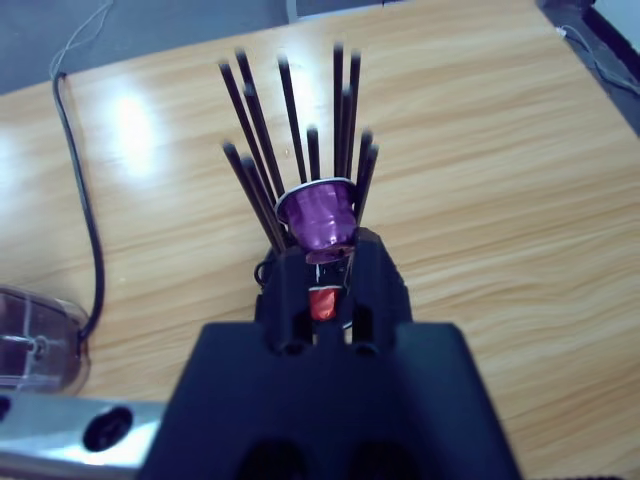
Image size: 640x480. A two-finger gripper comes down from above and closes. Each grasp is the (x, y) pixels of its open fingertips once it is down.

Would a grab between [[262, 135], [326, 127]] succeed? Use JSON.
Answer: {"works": true}

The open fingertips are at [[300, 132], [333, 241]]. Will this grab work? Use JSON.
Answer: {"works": false, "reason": "finger_hits_object"}

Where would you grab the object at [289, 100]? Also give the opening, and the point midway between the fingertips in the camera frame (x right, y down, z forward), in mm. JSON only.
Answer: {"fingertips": [[272, 127], [315, 121]], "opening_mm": 27, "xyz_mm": [-22, -82, 187]}

